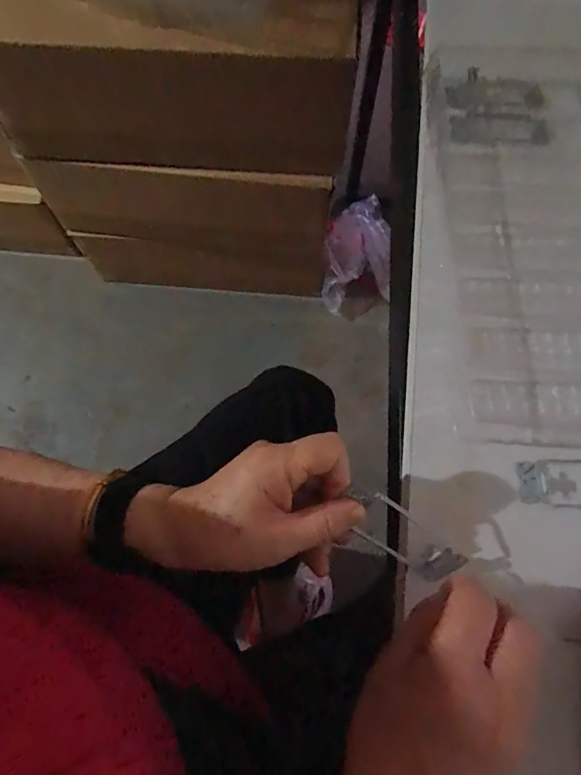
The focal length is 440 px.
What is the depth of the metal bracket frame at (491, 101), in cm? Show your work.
Opposite edges: (445, 103), (545, 103)
True size ≈ 10.7 cm
Apparent size = 545 − 445 = 100 px
Depth = focal length × true size ÷ apparent size = 440 × 10.7 ÷ 100 = 47.1 cm
